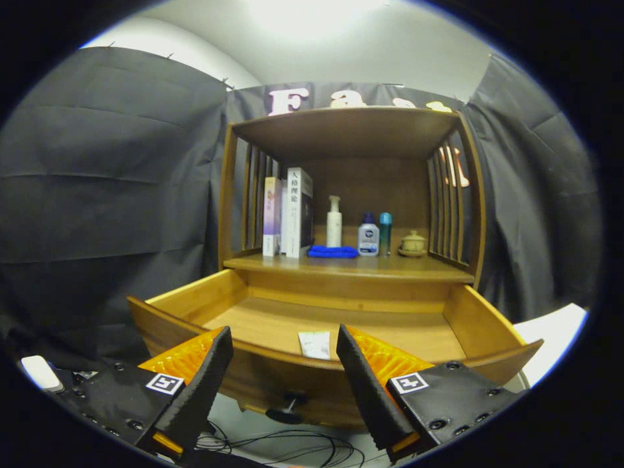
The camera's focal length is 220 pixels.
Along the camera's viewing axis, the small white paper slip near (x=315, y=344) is 304 mm out.
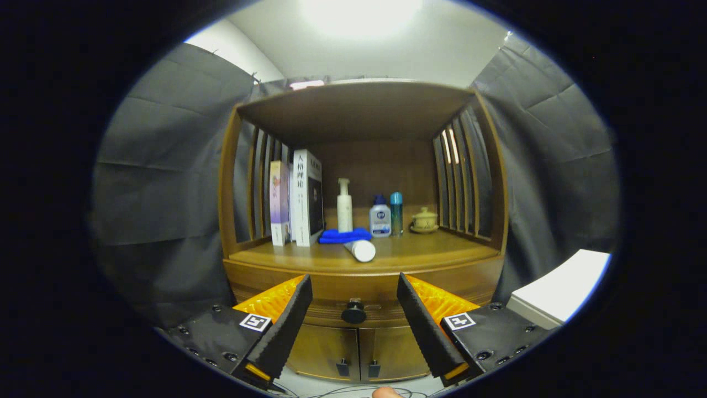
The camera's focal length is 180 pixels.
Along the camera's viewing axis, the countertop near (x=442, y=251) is 319 mm out.
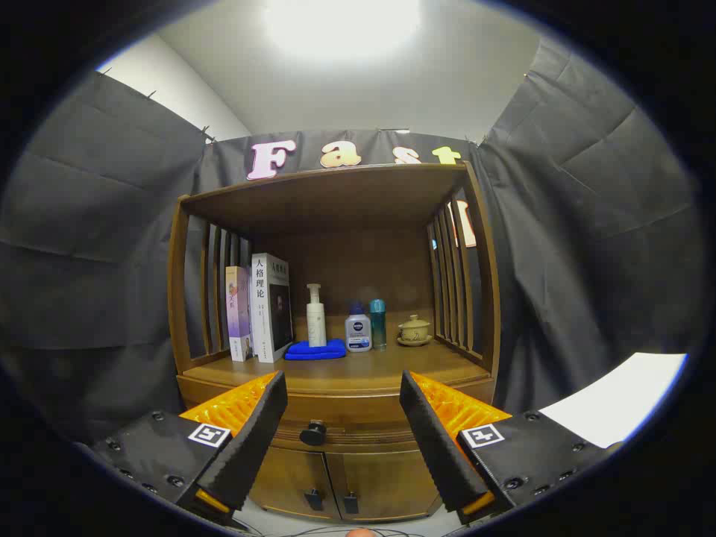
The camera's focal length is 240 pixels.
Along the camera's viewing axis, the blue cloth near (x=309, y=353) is 489 mm out.
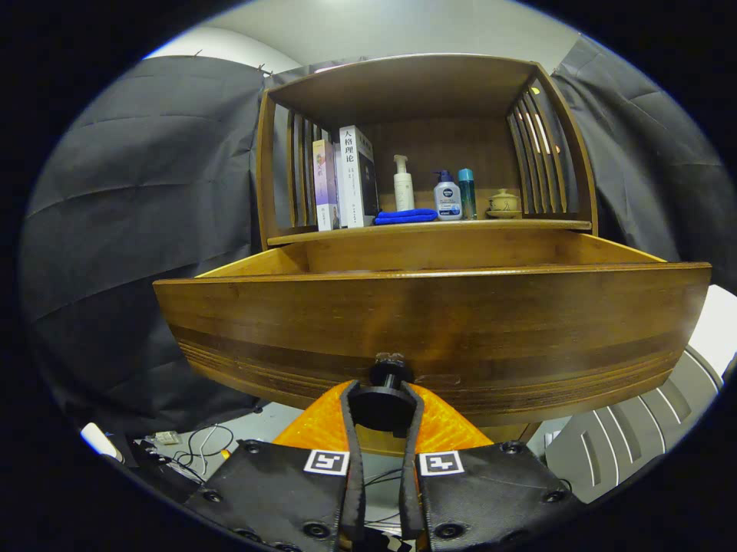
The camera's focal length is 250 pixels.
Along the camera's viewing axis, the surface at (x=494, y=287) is 120 mm out.
